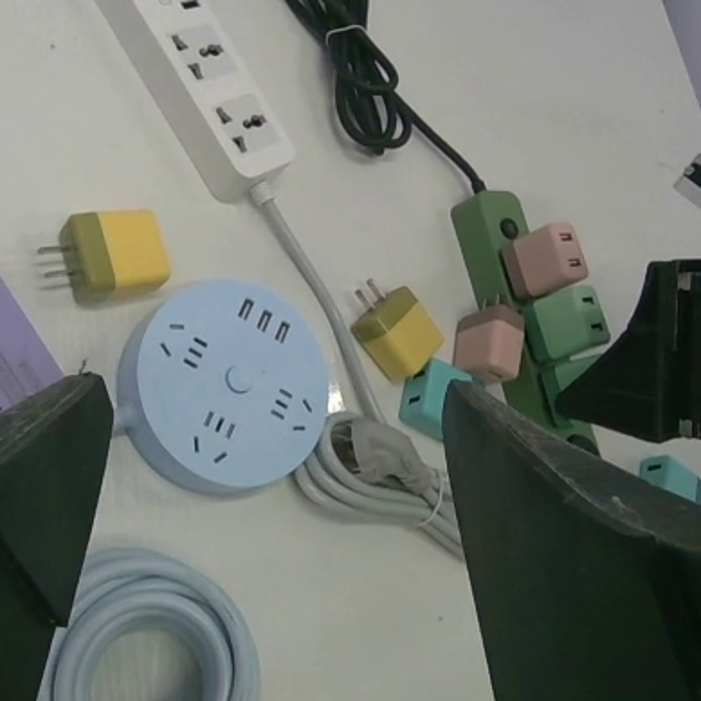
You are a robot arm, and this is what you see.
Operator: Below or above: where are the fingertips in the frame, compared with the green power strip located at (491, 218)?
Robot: In the frame, the fingertips are below the green power strip located at (491, 218).
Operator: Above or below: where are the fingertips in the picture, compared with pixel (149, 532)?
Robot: The fingertips appear above pixel (149, 532) in the picture.
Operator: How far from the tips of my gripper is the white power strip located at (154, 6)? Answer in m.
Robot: Around 0.325 m to the white power strip located at (154, 6).
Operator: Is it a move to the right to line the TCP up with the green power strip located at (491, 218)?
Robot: yes
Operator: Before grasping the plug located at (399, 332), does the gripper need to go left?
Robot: no
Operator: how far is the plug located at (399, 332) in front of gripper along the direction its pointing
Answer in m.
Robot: 0.176 m or so.
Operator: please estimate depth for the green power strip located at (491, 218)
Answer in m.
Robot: Depth: 0.501 m.
